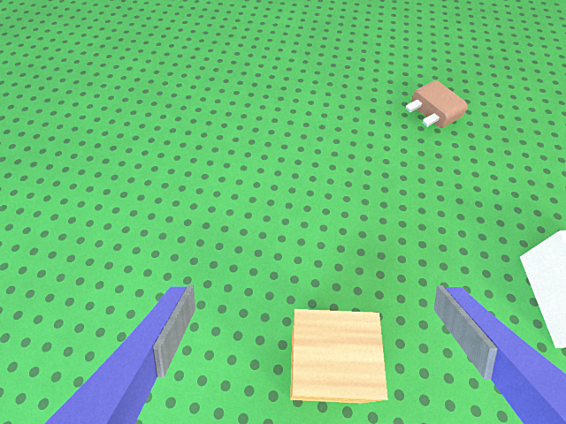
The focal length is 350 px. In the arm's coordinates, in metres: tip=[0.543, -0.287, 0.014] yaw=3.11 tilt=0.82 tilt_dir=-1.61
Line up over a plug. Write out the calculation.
Plug: at (437, 104)
Spot straight below the gripper: (307, 323)
Offset right in the picture ≈ 0.127 m
Offset up in the picture ≈ 0.206 m
Picture right, in the arm's axes = (cos(yaw), sin(yaw)) = (cos(3.11), sin(3.11)) = (-1.000, 0.032)
Picture up, in the arm's axes = (-sin(yaw), cos(yaw)) = (-0.032, -1.000)
Move = offset right × picture right + offset up × picture up = 0.127 × (-1.000, 0.032) + 0.206 × (-0.032, -1.000) = (-0.134, -0.202) m
Target = tip + move = (0.543, -0.287) + (-0.134, -0.202) = (0.409, -0.489) m
Distance to move = √((-0.134)² + (-0.202)²) = 0.242 m
Lined up already (within 0.02 m)? 0.242 ≥ 0.02, so no
